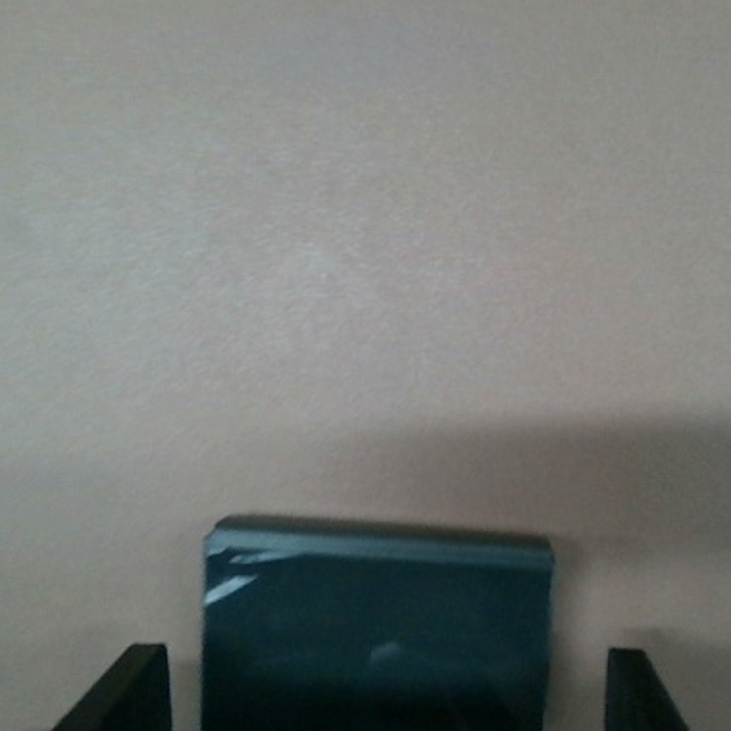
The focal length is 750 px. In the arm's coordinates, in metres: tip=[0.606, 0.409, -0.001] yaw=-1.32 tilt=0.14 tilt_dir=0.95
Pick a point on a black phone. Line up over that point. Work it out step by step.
Black phone: pixel (376, 683)
Spot straight below the gripper: (394, 666)
Error right in the image ≈ -0.002 m
Error up in the image ≈ 0.001 m
Image right, in the arm's axes = (cos(yaw), sin(yaw)) = (cos(-1.32), sin(-1.32)) = (0.248, -0.969)
Image up, in the arm's axes = (-sin(yaw), cos(yaw)) = (0.969, 0.248)
Move = error right × image right + error up × image up = -0.002 × (0.248, -0.969) + 0.001 × (0.969, 0.248) = (0.000, 0.002) m
Goal = tip + move = (0.606, 0.409) + (0.000, 0.002) = (0.606, 0.411) m
Distance to move = √(0.000² + 0.002²) = 0.002 m
Lined up to begin with (within 0.02 m)? 0.002 < 0.02, so yes
